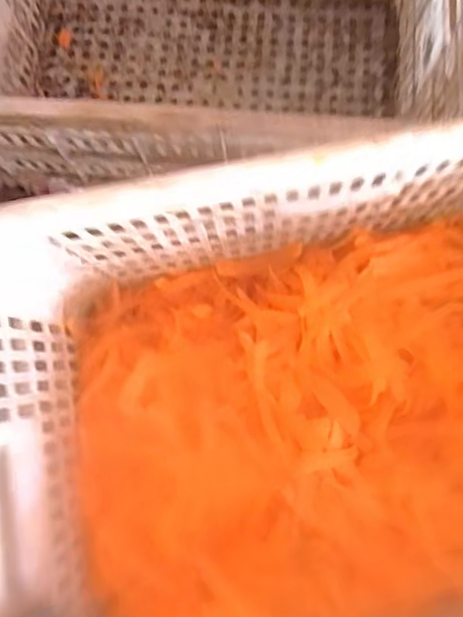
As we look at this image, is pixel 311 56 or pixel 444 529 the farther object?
pixel 311 56

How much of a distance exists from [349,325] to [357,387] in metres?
0.064

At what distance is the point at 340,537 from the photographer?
0.578 meters

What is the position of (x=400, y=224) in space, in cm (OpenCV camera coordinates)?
(18.7, -9.4, 63.5)

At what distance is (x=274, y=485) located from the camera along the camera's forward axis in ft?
1.919

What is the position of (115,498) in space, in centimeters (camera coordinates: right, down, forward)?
(-10.9, 17.6, 59.7)

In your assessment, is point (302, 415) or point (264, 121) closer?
point (264, 121)

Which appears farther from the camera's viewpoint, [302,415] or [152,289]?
[152,289]

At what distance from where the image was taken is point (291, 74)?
75.5cm

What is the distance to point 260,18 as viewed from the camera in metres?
0.764

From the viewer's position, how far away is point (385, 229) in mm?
641

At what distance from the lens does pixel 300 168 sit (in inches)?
16.76

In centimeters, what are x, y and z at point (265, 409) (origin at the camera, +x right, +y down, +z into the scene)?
(3.5, 9.6, 60.0)

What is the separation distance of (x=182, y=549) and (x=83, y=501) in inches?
4.13

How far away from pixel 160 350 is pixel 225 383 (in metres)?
0.080

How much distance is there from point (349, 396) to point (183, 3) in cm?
56.7

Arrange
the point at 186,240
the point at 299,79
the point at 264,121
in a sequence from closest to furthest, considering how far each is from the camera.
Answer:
the point at 264,121 → the point at 186,240 → the point at 299,79

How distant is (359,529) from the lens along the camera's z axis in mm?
585

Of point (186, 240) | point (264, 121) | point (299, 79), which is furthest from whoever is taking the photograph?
point (299, 79)

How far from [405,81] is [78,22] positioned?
1.488 ft

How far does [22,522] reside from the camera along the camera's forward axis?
0.462 metres

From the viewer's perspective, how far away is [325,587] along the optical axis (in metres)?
0.565

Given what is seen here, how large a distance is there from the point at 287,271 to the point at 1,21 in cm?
44.6
